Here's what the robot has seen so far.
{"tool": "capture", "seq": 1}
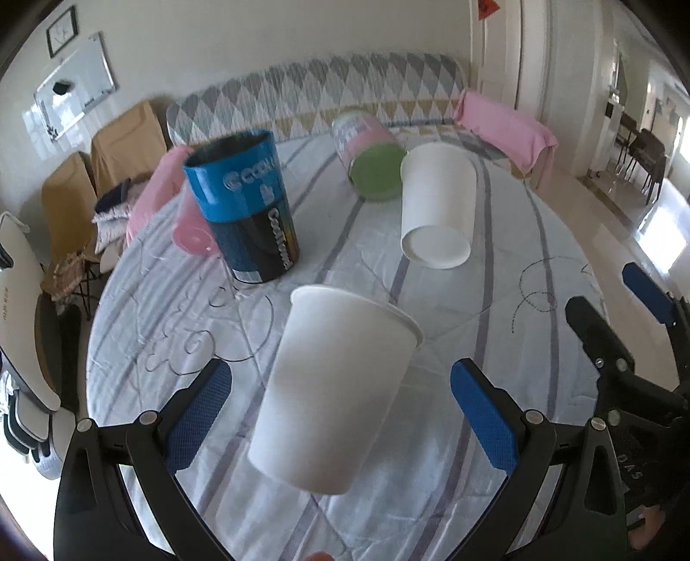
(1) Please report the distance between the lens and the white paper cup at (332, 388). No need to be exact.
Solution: 99 mm
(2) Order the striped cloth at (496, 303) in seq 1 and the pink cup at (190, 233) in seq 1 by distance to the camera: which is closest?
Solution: the striped cloth
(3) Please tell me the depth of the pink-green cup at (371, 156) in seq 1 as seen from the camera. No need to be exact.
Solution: 213 mm
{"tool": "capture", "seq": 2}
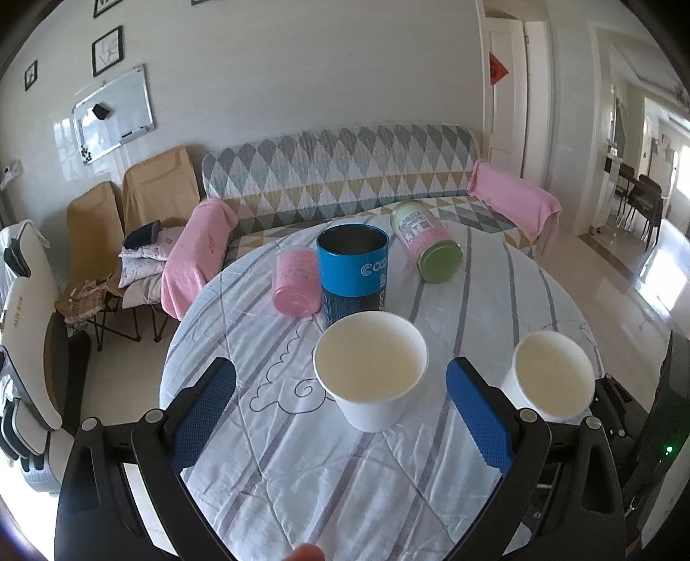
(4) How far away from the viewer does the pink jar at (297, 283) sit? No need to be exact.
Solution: 280 mm
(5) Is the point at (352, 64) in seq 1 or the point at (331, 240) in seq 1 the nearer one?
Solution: the point at (331, 240) in seq 1
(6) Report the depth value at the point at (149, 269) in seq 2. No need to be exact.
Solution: 1002 mm
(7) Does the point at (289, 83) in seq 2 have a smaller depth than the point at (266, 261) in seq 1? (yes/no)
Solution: no
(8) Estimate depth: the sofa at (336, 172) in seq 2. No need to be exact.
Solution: 1228 mm
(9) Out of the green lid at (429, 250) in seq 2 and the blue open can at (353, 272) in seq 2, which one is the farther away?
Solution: the green lid
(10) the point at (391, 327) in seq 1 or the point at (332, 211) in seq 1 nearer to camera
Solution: the point at (391, 327) in seq 1
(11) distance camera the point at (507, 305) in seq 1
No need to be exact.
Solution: 165 mm
